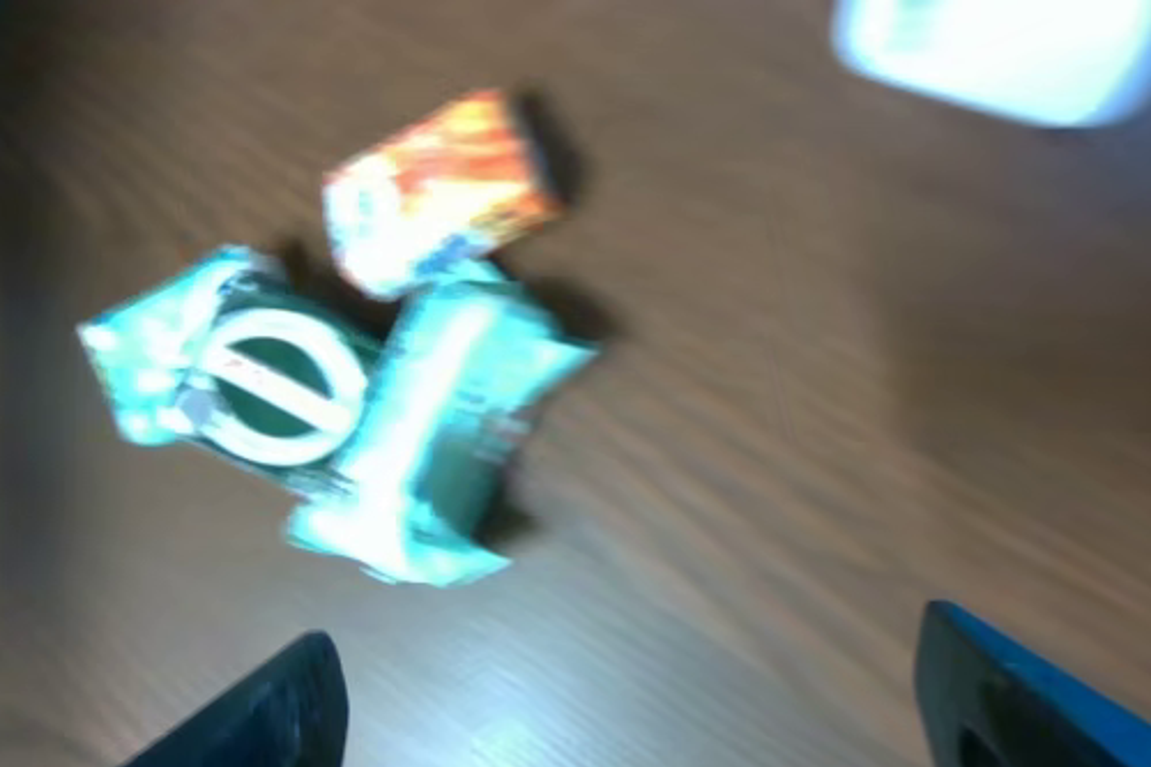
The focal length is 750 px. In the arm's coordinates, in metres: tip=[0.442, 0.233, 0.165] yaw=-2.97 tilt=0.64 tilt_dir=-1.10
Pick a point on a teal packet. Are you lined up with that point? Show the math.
Teal packet: pixel (475, 358)
Going straight down, the gripper lands at: (717, 599)
Offset right in the image ≈ -0.076 m
Offset up in the image ≈ 0.078 m
Image right, in the arm's axes = (cos(yaw), sin(yaw)) = (cos(-2.97), sin(-2.97)) = (-0.985, -0.171)
Image up, in the arm's axes = (-sin(yaw), cos(yaw)) = (0.171, -0.985)
Move = offset right · image right + offset up · image up = -0.076 · (-0.985, -0.171) + 0.078 · (0.171, -0.985) = (0.088, -0.064) m
New position = tip + move = (0.442, 0.233) + (0.088, -0.064) = (0.530, 0.169) m
Distance to move = √(0.088² + (-0.064)²) = 0.109 m
Lined up (within 0.02 m)? 0.109 ≥ 0.02, so no
